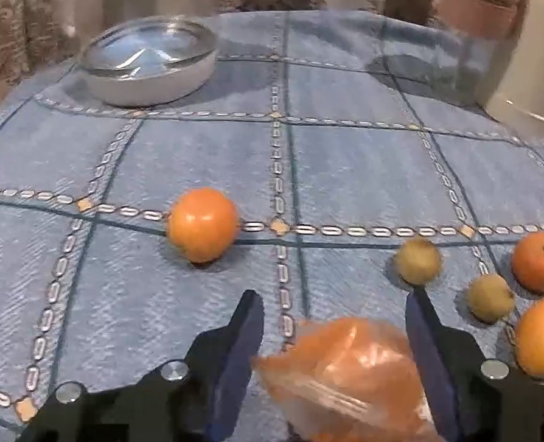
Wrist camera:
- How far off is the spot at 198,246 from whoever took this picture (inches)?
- around 7.5 inches
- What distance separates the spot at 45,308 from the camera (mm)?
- around 167 millimetres
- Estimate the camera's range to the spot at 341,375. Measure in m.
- around 0.097 metres
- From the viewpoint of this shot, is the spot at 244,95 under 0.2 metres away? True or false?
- false
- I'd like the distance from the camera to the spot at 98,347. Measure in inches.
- around 6.3 inches
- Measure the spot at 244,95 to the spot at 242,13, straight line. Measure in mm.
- around 161 millimetres
